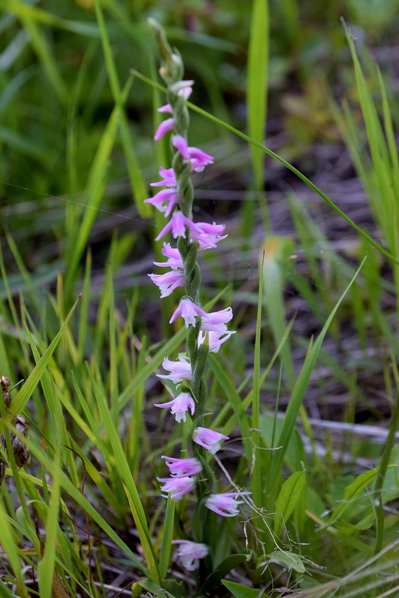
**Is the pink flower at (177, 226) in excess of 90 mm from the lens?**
yes

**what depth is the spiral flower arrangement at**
134 mm

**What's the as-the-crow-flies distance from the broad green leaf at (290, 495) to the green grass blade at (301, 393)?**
21 mm

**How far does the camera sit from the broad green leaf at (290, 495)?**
148 mm

